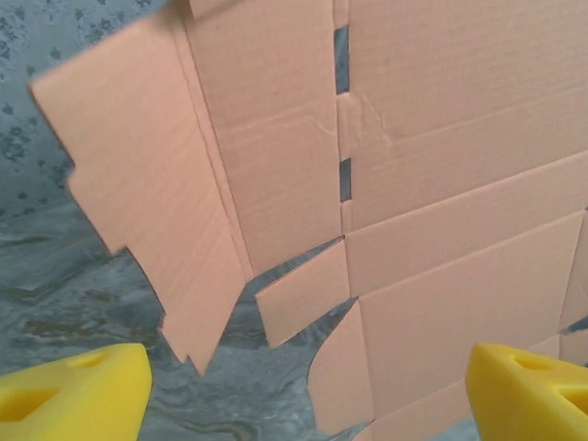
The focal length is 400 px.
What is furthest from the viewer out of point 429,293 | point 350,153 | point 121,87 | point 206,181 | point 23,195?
point 23,195

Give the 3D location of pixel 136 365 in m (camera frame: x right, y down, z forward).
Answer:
(-0.035, 0.032, 0.089)

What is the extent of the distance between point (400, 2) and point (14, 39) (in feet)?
1.614

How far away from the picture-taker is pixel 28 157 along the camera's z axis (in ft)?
1.749

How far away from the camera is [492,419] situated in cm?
8.2

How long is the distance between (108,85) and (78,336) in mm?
440

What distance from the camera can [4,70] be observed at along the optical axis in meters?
0.457

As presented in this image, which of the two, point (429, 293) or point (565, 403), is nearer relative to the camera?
point (565, 403)

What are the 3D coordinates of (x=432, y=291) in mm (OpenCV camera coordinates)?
(72, 37, 210)

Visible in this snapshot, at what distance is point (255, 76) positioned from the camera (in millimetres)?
114

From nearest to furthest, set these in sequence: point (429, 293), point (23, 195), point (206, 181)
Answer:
point (206, 181), point (429, 293), point (23, 195)

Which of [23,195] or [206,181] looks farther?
[23,195]

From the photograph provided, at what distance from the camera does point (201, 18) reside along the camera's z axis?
0.099 meters

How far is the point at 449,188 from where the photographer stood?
0.173m

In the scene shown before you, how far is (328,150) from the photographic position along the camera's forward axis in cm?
13.9

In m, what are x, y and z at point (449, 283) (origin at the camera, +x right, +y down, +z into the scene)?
(0.082, 0.033, 0.211)

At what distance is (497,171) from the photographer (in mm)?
178

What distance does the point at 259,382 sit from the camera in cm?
45.9

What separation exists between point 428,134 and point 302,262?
0.232ft

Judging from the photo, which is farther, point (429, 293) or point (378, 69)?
point (429, 293)

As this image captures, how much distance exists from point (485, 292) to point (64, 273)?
48.0 cm

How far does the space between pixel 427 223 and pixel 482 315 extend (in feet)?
0.317

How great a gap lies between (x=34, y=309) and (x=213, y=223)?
16.93 inches
